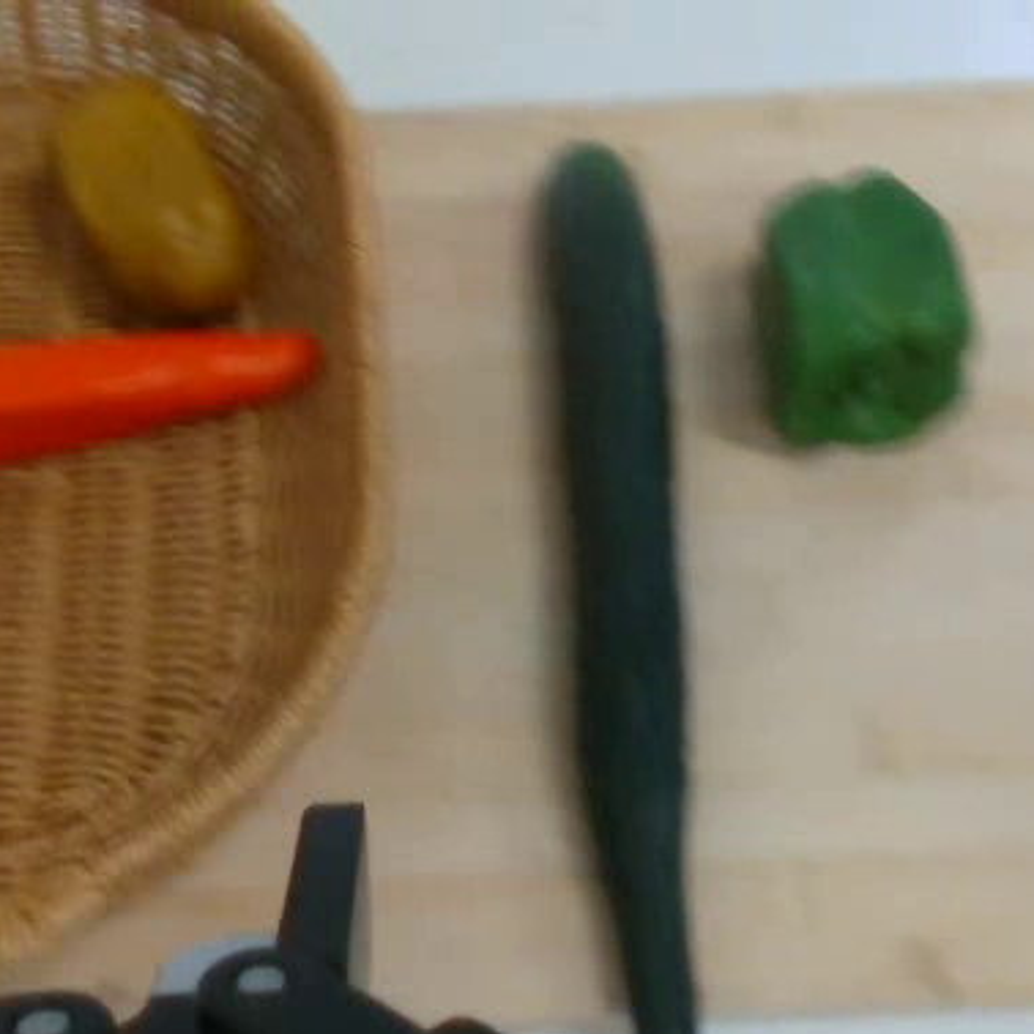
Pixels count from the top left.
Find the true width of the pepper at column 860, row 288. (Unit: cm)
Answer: 6.8 cm
